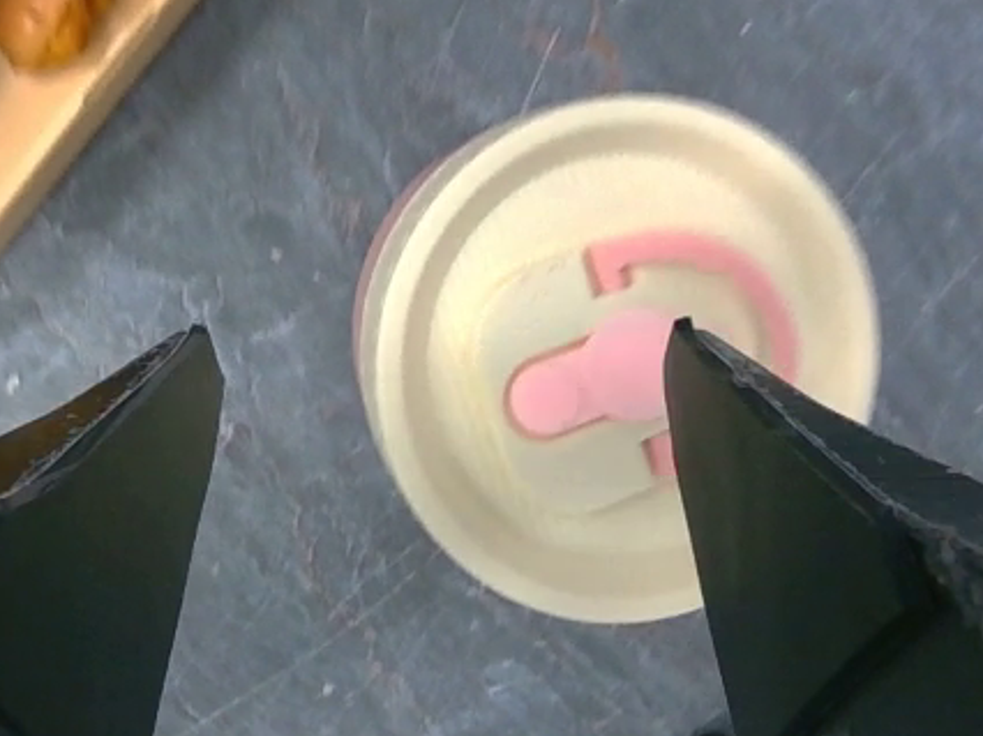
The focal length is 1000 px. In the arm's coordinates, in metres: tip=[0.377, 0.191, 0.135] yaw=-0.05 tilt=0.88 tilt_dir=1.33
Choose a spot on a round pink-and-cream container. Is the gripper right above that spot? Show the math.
Round pink-and-cream container: pixel (624, 213)
Where the gripper would land: (381, 312)
Offset right in the picture ≈ 0.055 m
Offset up in the picture ≈ 0.020 m
Picture right, in the arm's axes = (cos(yaw), sin(yaw)) = (cos(-0.05), sin(-0.05)) = (0.999, -0.050)
Picture up, in the arm's axes = (-sin(yaw), cos(yaw)) = (0.050, 0.999)
Move = offset right × picture right + offset up × picture up = 0.055 × (0.999, -0.050) + 0.020 × (0.050, 0.999) = (0.056, 0.017) m
New position = tip + move = (0.377, 0.191) + (0.056, 0.017) = (0.433, 0.208) m
Distance to move = √(0.056² + 0.017²) = 0.059 m
Lined up (within 0.02 m)? 0.059 ≥ 0.02, so no
